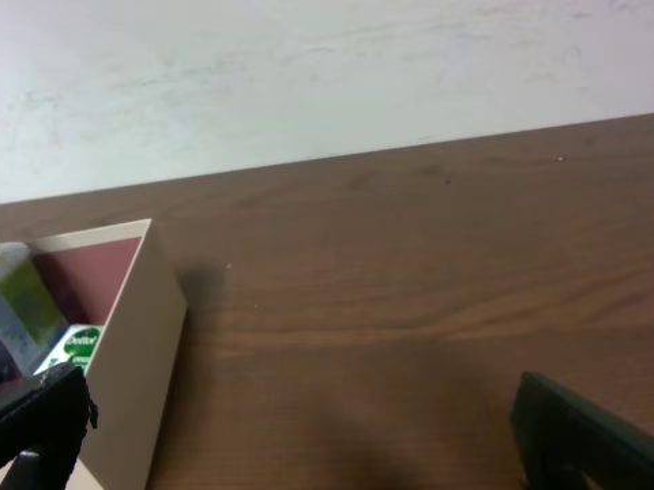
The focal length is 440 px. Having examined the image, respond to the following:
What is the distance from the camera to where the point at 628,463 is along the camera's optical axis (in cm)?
6.6

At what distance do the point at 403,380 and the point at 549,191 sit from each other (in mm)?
282

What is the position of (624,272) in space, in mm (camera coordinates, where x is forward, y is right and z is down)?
(356, 228, 22)

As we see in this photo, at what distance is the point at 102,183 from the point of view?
640 mm

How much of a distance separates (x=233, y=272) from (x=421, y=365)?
0.666ft

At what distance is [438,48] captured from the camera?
534mm

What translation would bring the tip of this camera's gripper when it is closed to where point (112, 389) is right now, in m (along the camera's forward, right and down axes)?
(0.142, -0.112, 0.046)

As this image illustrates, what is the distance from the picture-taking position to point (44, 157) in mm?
616

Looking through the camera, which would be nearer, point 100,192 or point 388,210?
point 388,210

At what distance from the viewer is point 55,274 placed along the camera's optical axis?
356 millimetres

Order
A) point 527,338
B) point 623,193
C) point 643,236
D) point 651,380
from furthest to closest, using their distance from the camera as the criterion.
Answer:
point 623,193, point 643,236, point 527,338, point 651,380

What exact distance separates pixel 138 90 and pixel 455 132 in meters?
0.422

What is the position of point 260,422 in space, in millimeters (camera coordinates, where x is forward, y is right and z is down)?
(286, -44, 116)

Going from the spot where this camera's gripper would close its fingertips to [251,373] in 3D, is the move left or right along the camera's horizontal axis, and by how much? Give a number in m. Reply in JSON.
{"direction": "left", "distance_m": 0.048}

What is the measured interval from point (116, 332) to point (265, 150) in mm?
404

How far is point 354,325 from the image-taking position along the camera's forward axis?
34.6cm

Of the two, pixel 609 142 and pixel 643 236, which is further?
pixel 609 142

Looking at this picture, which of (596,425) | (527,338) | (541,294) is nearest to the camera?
(596,425)

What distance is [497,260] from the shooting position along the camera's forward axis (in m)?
0.388

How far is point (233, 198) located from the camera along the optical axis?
559mm

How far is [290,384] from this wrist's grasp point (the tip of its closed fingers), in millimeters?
223

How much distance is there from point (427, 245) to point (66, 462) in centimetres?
36.8

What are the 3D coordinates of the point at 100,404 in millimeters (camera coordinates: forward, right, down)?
(221, -118, 84)

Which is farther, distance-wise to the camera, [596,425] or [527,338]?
[527,338]

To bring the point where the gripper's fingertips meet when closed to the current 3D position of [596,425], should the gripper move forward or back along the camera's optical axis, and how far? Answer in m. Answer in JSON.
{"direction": "back", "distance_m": 0.022}

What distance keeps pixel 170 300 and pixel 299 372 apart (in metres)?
0.122

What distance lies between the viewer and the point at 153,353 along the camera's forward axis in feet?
0.981
